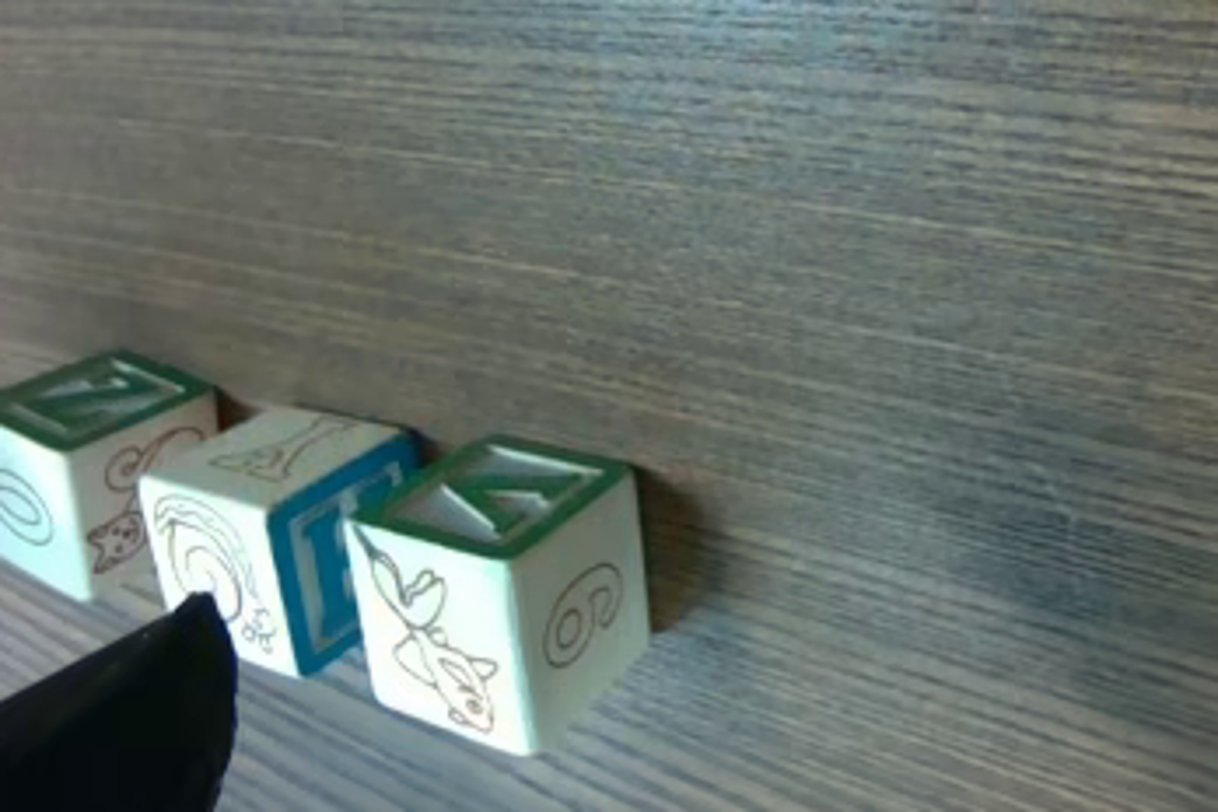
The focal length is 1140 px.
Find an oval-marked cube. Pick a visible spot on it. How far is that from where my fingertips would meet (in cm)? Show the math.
Where the fingertips would meet: at (777, 673), depth: about 9.5 cm
Oval-marked cube: at (498, 589), depth: about 14.4 cm
Ahead = object depth - fingertip depth = 14.4 - 9.5 = 4.9 cm
Right of the fingertips: about -3.5 cm
Down from the fingertips: about 0.7 cm
Straight-line distance = sqrt(ahead^2 + right^2 + down^2) = sqrt(4.9^2 + (-3.5)^2 + 0.7^2) = 6.1 cm
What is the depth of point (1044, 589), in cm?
14.1
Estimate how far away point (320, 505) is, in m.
0.17
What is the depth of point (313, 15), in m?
0.17
